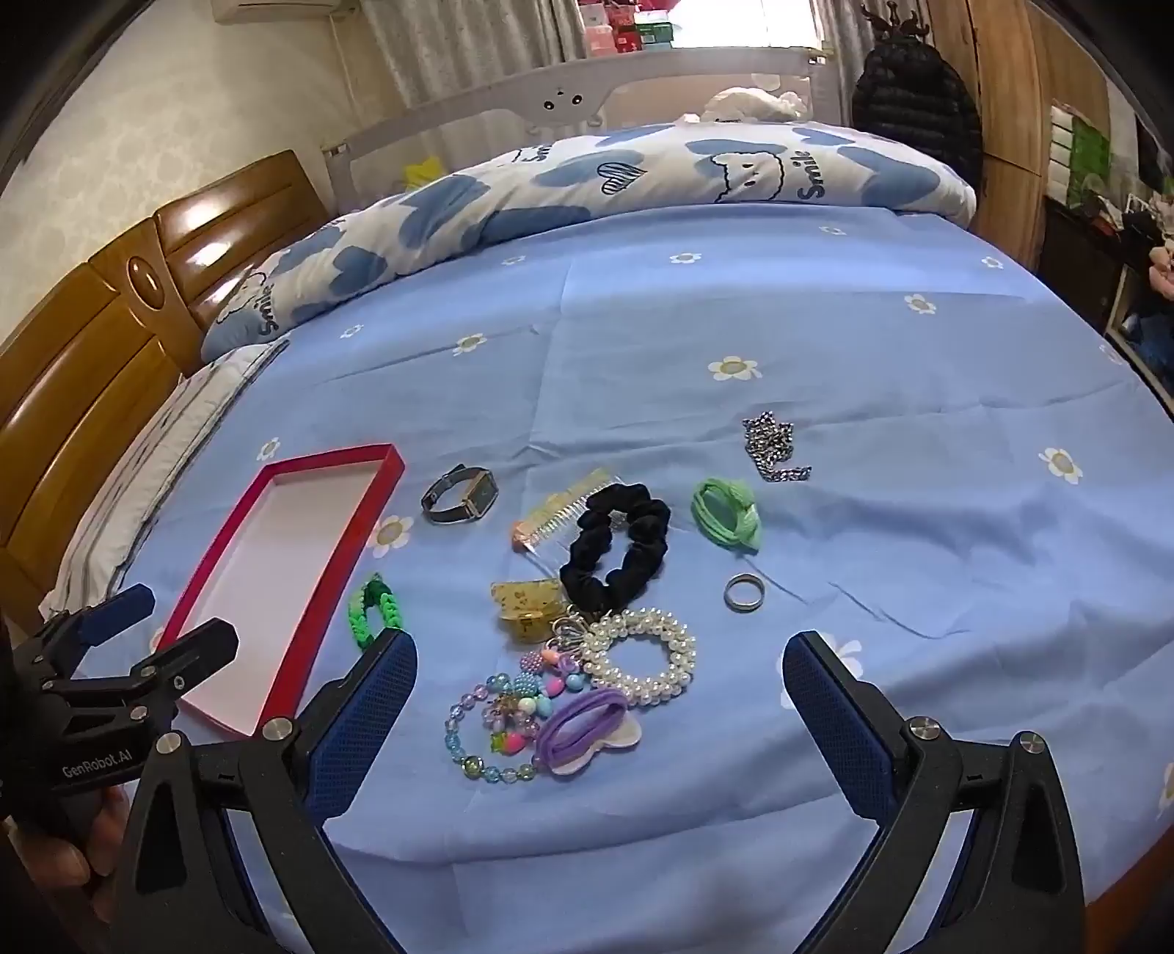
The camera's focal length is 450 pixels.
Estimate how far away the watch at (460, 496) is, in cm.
35.6
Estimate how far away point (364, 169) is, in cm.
124.4
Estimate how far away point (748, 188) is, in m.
0.702
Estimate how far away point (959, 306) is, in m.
0.415
